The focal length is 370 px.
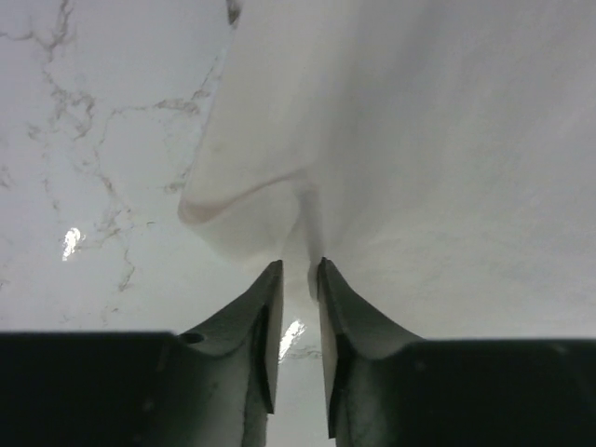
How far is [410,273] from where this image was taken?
0.528 feet

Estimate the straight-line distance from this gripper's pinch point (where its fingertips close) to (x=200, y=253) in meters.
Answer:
0.051

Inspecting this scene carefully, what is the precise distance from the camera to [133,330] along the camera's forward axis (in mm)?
205

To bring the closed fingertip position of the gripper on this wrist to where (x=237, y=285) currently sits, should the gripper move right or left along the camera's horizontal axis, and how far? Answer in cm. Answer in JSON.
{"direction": "left", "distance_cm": 3.1}

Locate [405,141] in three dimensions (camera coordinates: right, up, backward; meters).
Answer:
(0.037, 0.030, -0.131)

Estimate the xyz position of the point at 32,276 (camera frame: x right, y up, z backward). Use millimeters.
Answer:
(-145, -27, -192)

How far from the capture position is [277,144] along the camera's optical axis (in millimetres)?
138

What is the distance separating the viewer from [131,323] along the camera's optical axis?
20.2 centimetres

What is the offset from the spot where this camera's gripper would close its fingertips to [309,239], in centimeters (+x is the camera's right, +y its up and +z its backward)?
(0.4, 1.2, -0.9)

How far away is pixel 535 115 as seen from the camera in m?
0.121

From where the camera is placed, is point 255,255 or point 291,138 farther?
point 255,255

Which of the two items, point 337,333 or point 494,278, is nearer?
point 337,333

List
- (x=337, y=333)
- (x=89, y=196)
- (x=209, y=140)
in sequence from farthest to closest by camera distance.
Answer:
(x=89, y=196), (x=209, y=140), (x=337, y=333)

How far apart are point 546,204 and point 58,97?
7.50 inches

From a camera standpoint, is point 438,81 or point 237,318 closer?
point 237,318

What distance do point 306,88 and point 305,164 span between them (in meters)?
0.028

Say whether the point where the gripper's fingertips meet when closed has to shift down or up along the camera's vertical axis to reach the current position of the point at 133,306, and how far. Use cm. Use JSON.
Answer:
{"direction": "down", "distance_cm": 2.5}

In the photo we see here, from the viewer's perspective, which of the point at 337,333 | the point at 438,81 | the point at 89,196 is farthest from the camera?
the point at 89,196

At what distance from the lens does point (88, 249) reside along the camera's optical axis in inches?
6.98

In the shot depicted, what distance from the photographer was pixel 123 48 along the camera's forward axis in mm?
126

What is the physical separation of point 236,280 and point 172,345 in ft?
0.452

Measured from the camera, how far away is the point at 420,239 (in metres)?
0.151

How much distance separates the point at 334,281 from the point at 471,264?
0.072 meters

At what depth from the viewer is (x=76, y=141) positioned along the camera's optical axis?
0.147m

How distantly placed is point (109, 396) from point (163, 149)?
12.8 centimetres

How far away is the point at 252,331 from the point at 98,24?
117 mm

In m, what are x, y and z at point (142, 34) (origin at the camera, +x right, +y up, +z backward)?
(-0.055, 0.065, -0.123)
